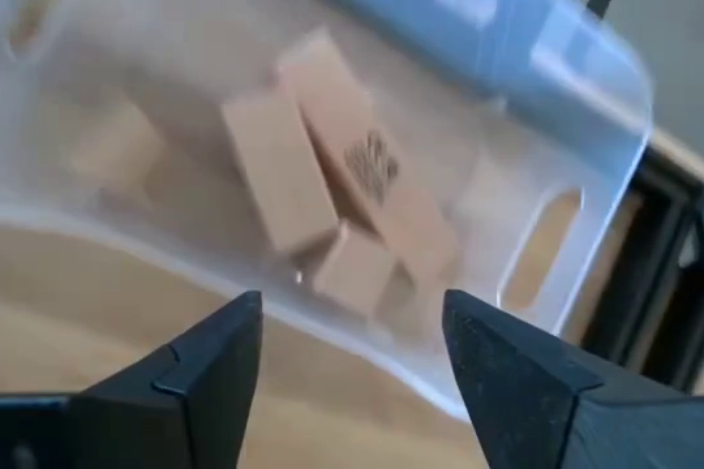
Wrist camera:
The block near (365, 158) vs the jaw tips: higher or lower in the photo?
Higher
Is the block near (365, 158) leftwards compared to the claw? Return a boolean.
False
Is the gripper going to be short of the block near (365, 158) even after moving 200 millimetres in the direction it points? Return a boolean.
False
